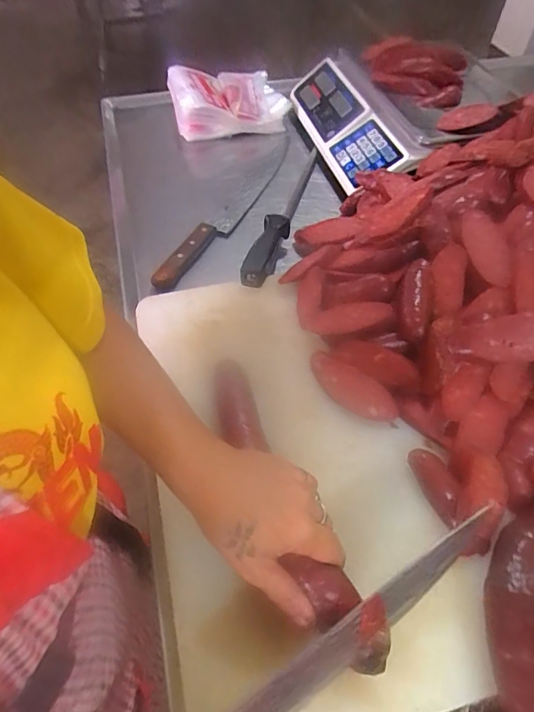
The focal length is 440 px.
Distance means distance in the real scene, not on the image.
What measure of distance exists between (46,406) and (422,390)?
1.098 feet

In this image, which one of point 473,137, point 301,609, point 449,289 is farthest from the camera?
point 473,137

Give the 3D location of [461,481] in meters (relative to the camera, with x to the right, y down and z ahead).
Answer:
(0.166, 0.107, 0.380)

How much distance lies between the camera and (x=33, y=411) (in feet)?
0.695

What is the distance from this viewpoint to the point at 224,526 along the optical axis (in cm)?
29.2

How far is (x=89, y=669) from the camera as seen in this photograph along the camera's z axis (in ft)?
0.959

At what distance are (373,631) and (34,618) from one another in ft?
0.667

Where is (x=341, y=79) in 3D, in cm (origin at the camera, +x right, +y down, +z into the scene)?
(12.4, -46.2, 74.4)

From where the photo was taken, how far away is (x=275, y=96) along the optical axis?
2.626 feet

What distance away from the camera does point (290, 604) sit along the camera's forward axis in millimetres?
300

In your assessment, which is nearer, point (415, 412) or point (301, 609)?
point (301, 609)

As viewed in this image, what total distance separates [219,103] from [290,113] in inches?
4.94

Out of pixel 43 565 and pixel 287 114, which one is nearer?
pixel 43 565

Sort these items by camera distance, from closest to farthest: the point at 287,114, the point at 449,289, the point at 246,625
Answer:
the point at 246,625 < the point at 449,289 < the point at 287,114

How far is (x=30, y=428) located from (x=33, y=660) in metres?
0.126

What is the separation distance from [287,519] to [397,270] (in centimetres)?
31.9

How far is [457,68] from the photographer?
709 millimetres

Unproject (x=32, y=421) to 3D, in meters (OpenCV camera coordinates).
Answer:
(-0.110, 0.031, 0.209)

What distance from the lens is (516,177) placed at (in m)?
0.485

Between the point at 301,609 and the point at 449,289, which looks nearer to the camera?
the point at 301,609

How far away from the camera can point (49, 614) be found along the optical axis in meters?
0.232

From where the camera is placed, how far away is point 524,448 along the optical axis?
1.303ft

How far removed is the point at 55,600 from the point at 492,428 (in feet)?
1.200
